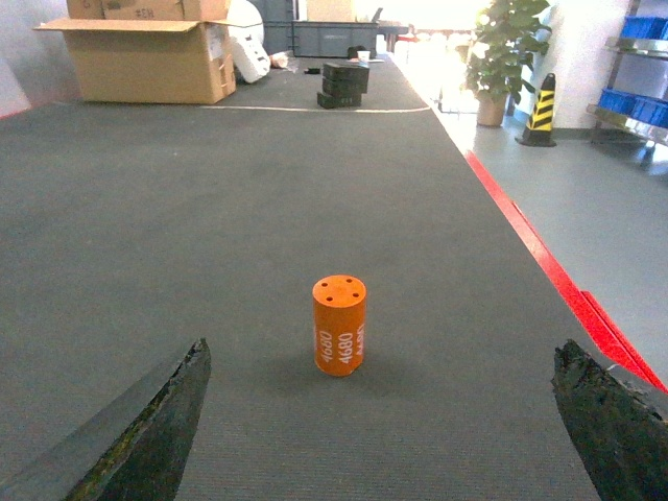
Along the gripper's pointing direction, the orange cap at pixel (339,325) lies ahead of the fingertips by 19.3 centimeters.
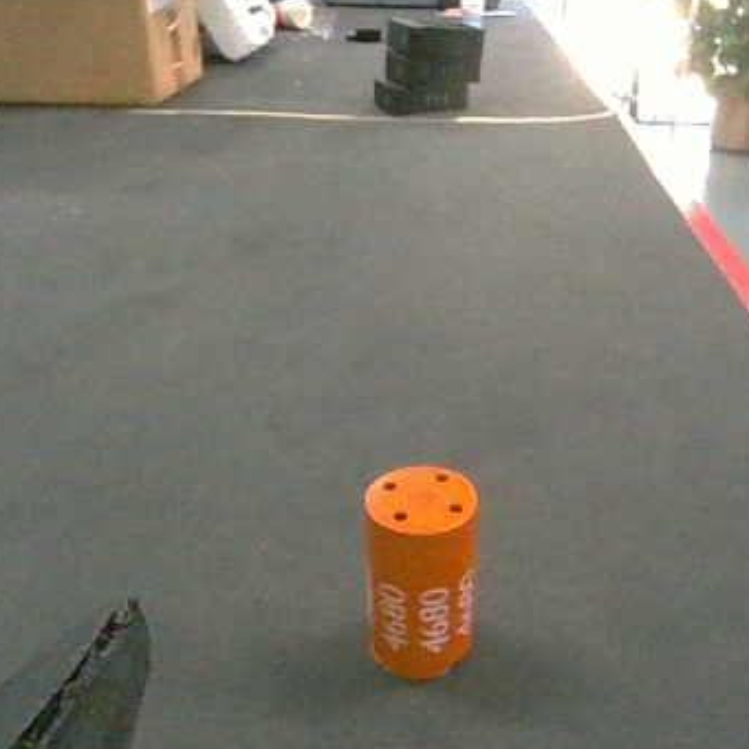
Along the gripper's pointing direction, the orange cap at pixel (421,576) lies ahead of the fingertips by 19.2 centimeters.
